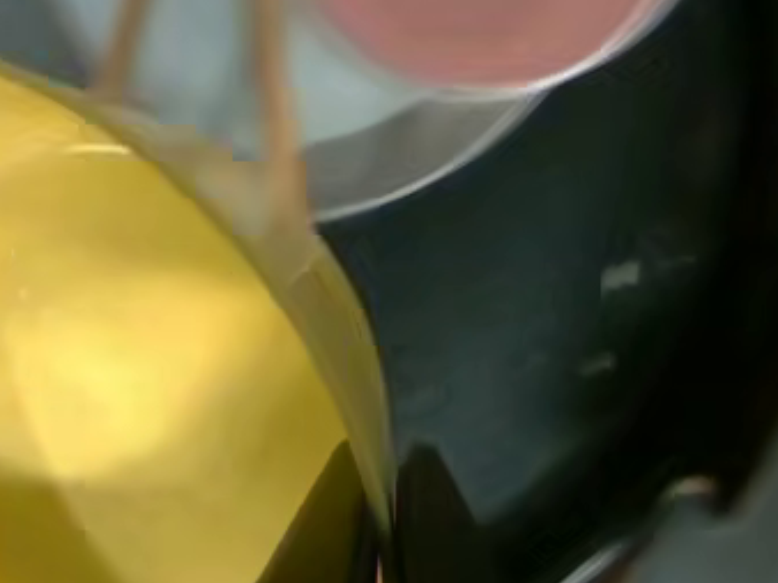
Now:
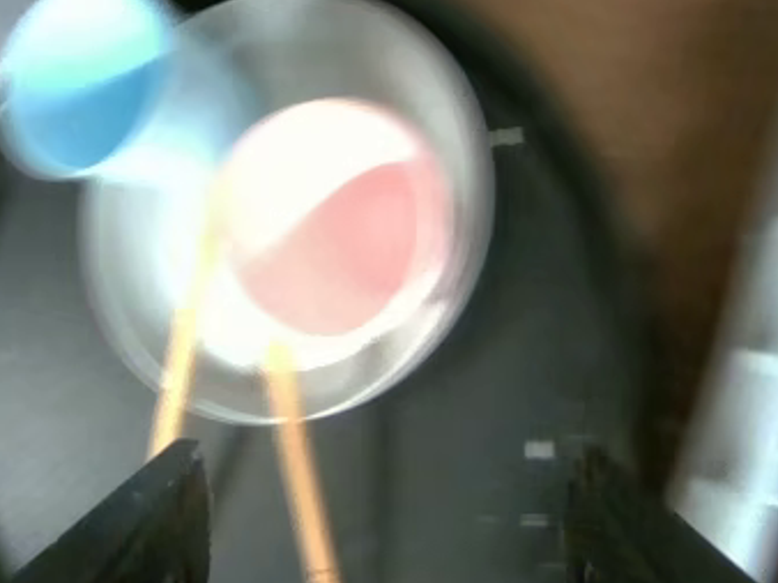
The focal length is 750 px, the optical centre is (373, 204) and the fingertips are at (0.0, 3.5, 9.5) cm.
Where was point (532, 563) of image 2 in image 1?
[591, 415]
